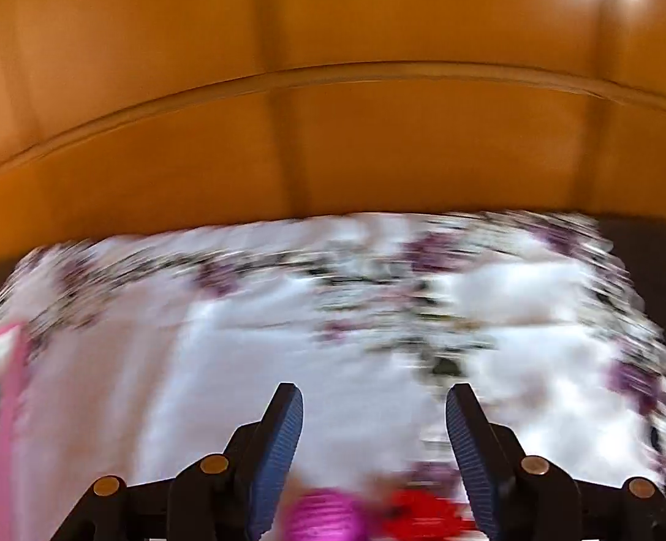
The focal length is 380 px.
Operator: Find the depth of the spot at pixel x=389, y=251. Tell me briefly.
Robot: It's about 36 centimeters away.
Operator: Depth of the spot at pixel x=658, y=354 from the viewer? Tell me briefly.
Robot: 22 centimeters.
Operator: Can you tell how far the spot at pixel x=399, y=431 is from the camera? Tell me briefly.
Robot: 22 centimeters, roughly.
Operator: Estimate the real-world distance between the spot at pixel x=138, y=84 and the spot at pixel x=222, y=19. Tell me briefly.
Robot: It's about 13 centimeters.
